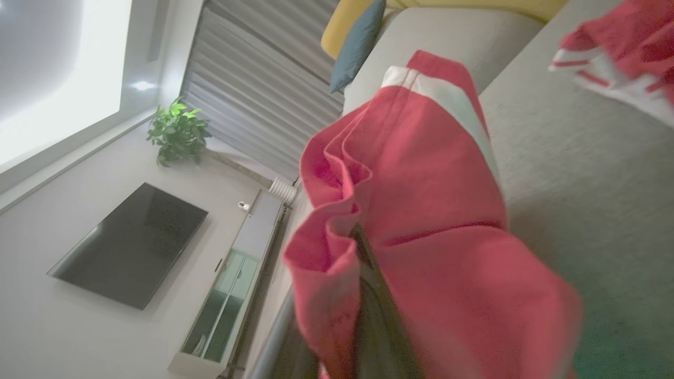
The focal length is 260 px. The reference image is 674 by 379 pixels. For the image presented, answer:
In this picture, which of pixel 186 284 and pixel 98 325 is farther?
pixel 186 284

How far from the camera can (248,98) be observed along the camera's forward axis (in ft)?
12.021

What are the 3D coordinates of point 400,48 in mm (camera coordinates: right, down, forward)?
(198, -503, 797)

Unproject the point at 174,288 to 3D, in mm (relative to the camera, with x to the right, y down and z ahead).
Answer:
(-1440, 692, 2262)

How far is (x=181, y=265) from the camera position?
243.3 cm

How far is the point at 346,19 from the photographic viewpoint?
2.307 meters

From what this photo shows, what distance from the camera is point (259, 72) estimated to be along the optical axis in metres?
3.458

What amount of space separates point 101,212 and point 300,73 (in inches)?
108.15

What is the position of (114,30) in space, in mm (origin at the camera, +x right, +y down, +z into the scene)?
(-2128, -1724, 2354)

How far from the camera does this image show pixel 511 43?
411mm

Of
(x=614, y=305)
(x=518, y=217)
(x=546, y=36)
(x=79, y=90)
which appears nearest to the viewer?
(x=614, y=305)

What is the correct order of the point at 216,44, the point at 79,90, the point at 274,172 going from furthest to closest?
the point at 274,172 → the point at 216,44 → the point at 79,90

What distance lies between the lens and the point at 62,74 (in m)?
2.084

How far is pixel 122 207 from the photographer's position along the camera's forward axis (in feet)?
8.008

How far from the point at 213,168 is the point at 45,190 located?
1.641 meters

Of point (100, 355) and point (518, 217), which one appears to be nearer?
point (518, 217)

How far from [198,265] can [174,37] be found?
288.2cm

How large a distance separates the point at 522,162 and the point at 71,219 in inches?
125.98

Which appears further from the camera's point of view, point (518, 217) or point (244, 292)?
point (244, 292)

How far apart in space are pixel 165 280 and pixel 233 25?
3.046 metres

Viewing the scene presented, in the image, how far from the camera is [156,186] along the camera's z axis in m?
2.864

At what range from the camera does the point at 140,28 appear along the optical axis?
2.692 metres

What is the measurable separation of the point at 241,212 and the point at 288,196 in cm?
66.0
